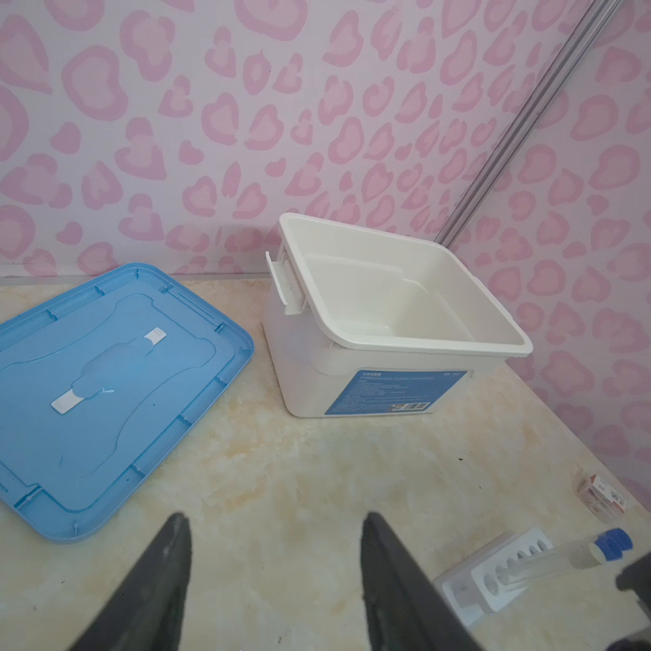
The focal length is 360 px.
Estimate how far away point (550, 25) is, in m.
0.642
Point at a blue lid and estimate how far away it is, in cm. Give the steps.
Pixel: (60, 403)
Endpoints: (15, 317), (167, 454)
Size in pixels = sqrt((167 - 15)**2 + (454 - 317)**2) = 205 px
Actual size ~ 24.8 cm
Distance from the camera = focal length * actual size / size in pixels = 360 * 24.8 / 205 = 43.6 cm
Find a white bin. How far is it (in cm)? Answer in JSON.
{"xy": [375, 310], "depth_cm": 67.1}
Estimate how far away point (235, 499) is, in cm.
39.7
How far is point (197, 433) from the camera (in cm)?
43.6
